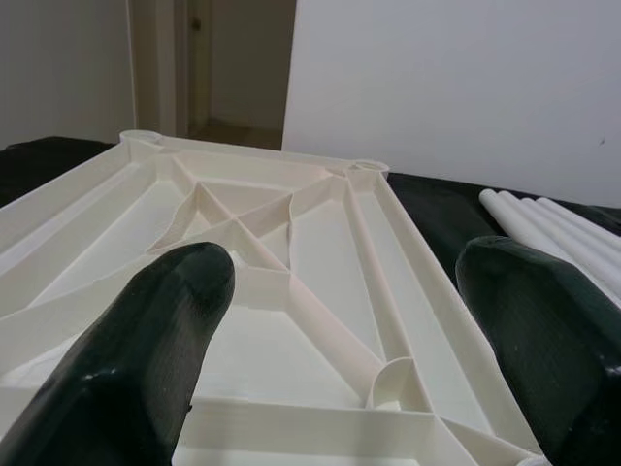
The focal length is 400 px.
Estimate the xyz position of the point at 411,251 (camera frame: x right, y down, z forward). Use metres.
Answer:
(0.087, 0.018, 0.363)

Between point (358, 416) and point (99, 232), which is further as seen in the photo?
point (99, 232)

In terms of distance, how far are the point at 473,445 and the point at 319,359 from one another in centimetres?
9.4

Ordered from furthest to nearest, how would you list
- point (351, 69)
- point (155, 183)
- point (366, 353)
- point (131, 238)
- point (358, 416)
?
point (351, 69) > point (155, 183) > point (131, 238) > point (366, 353) > point (358, 416)

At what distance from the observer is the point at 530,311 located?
2.85 inches

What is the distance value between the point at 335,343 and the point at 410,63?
1.710 feet

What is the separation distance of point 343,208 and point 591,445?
42.8 centimetres

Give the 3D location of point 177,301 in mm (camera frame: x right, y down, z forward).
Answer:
(-25, 12, 70)

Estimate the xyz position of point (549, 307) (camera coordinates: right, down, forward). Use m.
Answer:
(0.040, 0.013, 0.068)

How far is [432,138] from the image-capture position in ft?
2.192

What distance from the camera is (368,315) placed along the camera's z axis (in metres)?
0.279

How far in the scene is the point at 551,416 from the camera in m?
0.067

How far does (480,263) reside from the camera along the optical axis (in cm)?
9.0

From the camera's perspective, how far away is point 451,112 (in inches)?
25.62

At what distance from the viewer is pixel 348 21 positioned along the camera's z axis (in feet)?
1.940

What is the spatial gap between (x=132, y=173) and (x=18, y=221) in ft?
0.515

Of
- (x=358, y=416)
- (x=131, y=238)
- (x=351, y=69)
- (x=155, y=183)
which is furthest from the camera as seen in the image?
(x=351, y=69)

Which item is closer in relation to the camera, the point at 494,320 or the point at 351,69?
the point at 494,320

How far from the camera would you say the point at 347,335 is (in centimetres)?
23.9

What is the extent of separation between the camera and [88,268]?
0.281 meters

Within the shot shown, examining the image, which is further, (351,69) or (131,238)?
(351,69)

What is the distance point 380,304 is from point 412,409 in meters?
0.111

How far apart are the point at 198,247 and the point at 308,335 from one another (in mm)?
170
